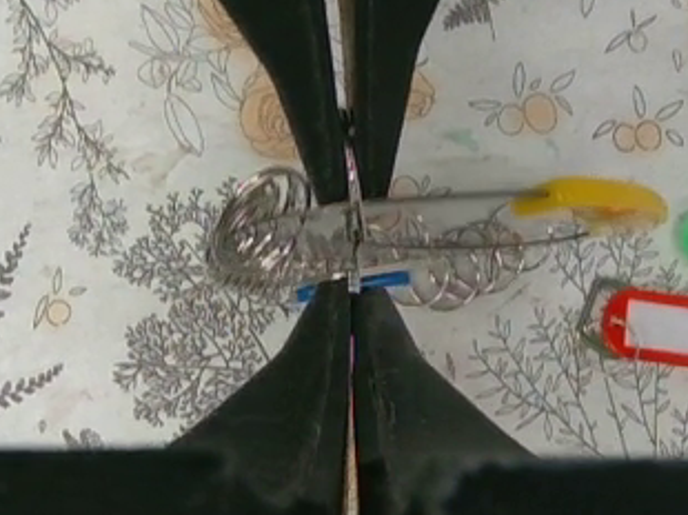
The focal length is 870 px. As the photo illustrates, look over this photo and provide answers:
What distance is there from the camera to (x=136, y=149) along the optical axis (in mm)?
264

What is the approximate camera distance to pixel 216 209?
0.266m

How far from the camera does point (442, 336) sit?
27.0 centimetres

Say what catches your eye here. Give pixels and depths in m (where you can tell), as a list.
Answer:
- yellow tag [595,200]
- red-tagged key [673,329]: 0.271 m
- keyring [274,223]
- blue tag [391,280]

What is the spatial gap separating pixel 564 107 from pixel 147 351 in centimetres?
15.0

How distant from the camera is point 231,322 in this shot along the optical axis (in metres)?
0.265

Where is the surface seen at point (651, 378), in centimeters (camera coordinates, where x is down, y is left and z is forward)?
(3.8, -9.7, 27.4)

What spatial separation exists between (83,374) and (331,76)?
0.169 meters

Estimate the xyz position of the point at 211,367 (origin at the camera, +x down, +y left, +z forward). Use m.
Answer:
(0.033, 0.039, 0.264)

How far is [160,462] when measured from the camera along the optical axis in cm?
3.5

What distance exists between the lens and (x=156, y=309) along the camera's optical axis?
26.3 cm

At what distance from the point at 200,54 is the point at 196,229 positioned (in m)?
0.054

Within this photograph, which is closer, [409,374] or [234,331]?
[409,374]

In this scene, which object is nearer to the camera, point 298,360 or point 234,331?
point 298,360

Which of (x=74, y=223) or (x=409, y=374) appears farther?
(x=74, y=223)

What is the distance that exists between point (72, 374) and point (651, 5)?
0.710ft

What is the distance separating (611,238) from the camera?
0.274 meters

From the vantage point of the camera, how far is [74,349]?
0.261 metres
